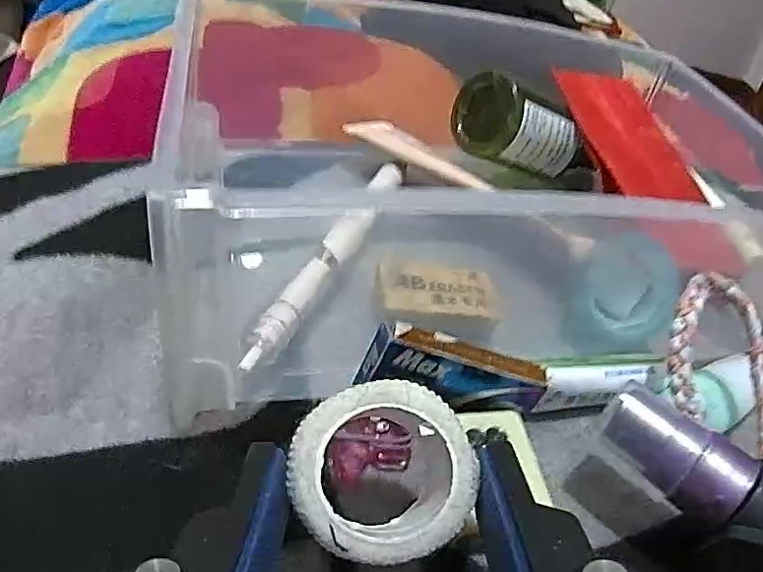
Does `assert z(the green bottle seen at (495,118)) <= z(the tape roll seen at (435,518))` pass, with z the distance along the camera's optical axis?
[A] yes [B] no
[B] no
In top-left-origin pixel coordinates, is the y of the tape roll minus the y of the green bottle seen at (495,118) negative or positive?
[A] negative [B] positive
[B] positive
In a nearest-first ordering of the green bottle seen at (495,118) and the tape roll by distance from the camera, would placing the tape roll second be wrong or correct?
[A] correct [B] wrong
[B] wrong
